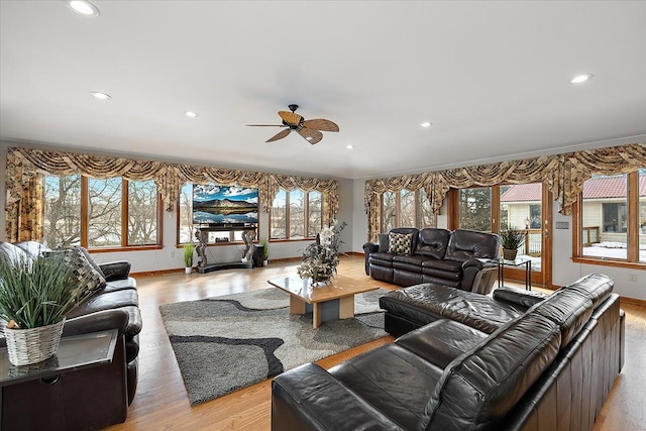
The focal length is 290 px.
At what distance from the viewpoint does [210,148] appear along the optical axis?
524 centimetres

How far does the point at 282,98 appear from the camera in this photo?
302 cm

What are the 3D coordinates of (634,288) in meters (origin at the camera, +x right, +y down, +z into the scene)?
(4.56, 1.06, 4.21)

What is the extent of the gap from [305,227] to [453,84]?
5.87m

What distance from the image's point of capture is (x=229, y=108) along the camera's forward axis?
332 centimetres

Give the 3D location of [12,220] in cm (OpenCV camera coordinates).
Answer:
(-502, 8, 466)

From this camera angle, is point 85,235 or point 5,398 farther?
point 85,235

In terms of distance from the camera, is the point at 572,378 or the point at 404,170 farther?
the point at 404,170

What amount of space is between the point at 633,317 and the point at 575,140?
2.56 metres

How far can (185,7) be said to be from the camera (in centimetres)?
172

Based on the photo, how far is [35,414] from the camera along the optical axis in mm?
1549

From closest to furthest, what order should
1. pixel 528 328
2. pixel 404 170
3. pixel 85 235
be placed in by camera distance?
1. pixel 528 328
2. pixel 85 235
3. pixel 404 170

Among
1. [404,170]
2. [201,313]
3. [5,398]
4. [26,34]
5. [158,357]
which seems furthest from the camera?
[404,170]

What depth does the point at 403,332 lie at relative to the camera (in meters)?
2.86

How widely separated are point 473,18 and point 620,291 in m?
4.97

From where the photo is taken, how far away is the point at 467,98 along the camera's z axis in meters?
3.02

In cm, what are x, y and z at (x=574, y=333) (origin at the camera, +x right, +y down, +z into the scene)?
(122, 57, 140)

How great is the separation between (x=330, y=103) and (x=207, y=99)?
1.32m

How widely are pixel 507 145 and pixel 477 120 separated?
1544mm

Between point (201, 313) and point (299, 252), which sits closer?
point (201, 313)

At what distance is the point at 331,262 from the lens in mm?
3469

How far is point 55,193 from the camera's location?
5.14 meters

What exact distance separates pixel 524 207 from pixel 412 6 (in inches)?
201
